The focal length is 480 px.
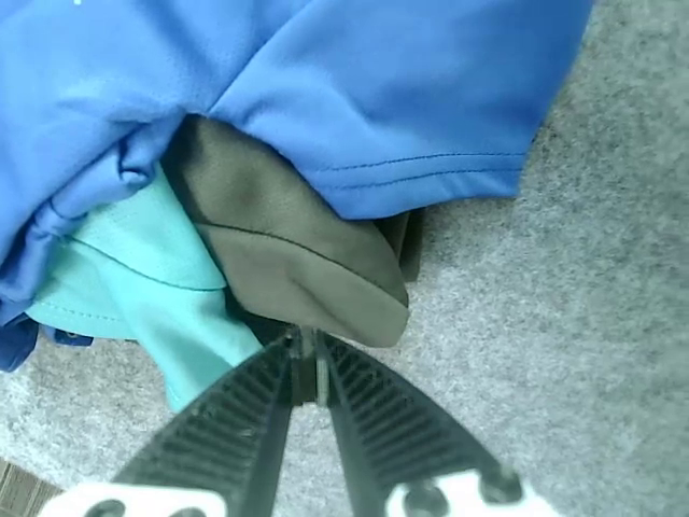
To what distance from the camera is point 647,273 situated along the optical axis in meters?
0.197

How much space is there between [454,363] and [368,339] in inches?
2.64

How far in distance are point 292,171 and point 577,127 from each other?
12.0cm

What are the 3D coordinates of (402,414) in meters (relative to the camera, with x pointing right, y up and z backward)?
(0.012, -0.031, -0.097)

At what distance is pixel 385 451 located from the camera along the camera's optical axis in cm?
8.7

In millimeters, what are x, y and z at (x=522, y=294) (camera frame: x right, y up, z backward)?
(75, -15, -203)

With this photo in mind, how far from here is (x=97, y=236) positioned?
0.134m

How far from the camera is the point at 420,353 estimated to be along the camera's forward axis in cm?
21.3

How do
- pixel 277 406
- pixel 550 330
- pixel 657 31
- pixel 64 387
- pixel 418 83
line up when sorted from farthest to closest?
pixel 64 387, pixel 550 330, pixel 657 31, pixel 418 83, pixel 277 406

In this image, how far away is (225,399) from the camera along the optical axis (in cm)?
10.1

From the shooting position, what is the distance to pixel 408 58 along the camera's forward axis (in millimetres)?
142

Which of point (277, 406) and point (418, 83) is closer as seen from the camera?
point (277, 406)

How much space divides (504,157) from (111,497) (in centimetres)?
15.7

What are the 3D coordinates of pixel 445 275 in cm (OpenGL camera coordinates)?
(4.3, -0.7, -20.3)

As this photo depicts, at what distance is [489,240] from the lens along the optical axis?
0.652ft

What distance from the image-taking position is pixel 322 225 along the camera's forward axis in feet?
0.464

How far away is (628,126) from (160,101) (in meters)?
0.167

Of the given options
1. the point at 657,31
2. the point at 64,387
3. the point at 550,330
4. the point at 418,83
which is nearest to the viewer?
the point at 418,83

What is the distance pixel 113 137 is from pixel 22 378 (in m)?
0.175

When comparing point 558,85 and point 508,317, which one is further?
point 508,317

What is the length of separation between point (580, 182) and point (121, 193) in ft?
0.540

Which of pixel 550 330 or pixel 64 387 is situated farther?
pixel 64 387

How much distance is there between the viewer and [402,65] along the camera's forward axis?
14.2cm
